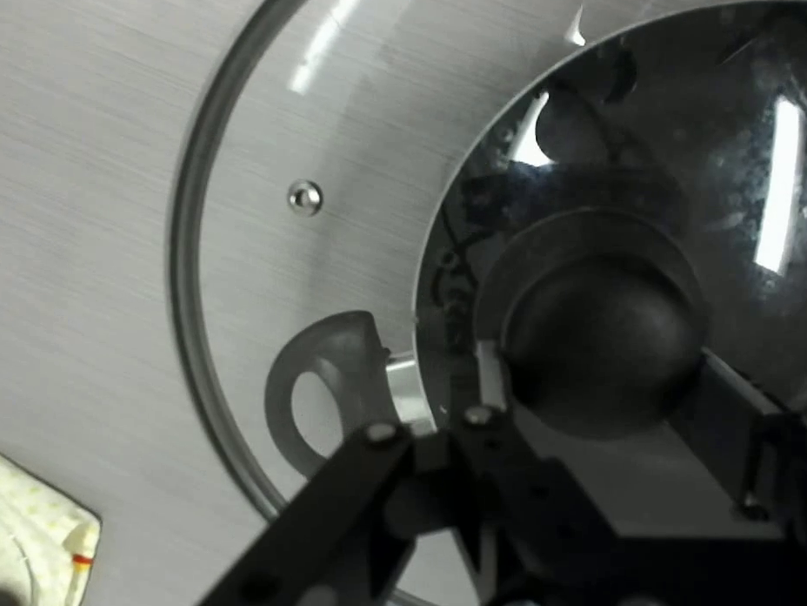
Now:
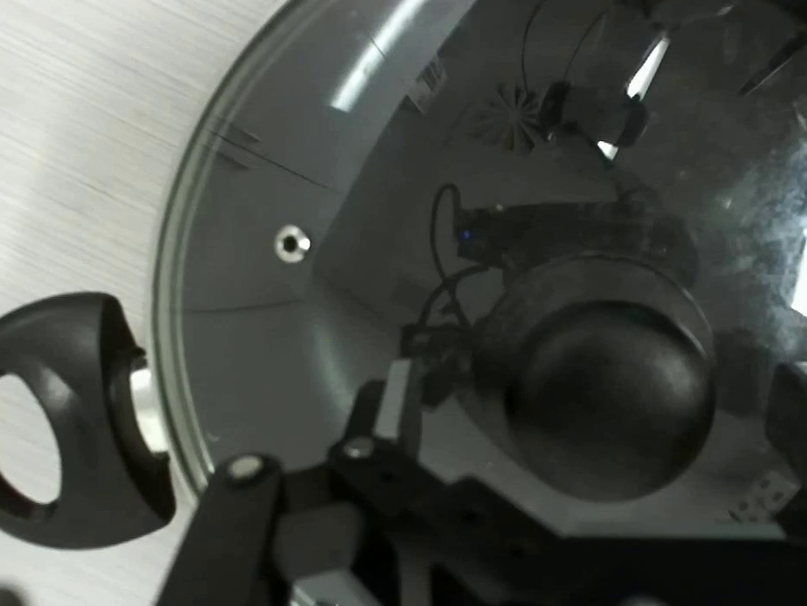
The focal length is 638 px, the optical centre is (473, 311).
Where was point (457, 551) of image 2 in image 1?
on the gripper
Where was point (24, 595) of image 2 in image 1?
hidden
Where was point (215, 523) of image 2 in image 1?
on the gripper
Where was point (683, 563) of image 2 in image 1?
on the gripper
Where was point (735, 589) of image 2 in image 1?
on the gripper
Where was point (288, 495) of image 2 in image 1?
on the gripper
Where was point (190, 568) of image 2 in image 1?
on the gripper
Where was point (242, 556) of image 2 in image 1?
on the gripper
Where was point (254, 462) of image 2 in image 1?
on the gripper
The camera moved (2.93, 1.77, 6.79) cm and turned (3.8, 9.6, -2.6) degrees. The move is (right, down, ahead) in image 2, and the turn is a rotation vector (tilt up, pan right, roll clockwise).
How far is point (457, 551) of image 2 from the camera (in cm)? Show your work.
Match in image 1: it moves with the camera, so can't triangulate
Estimated depth ≈ 8.6 cm
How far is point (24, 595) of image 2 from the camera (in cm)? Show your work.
Match in image 1: hidden, so can't triangulate
Estimated depth ≈ 33.8 cm
